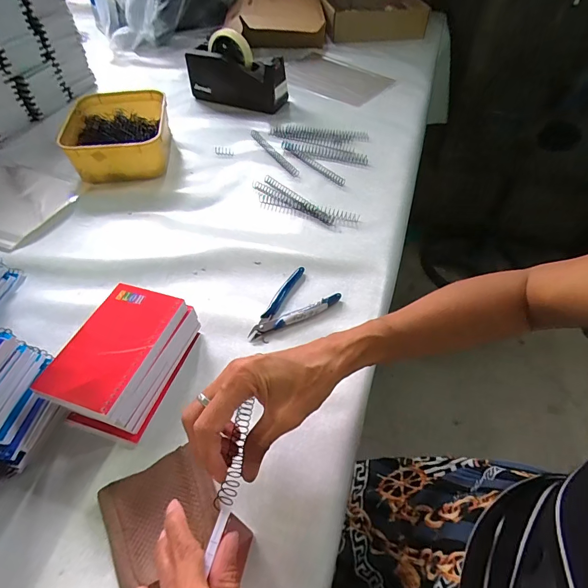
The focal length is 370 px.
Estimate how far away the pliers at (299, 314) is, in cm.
44.8
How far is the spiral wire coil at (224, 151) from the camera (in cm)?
68.5
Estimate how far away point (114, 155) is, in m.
0.639
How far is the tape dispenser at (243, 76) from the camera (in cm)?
78.3
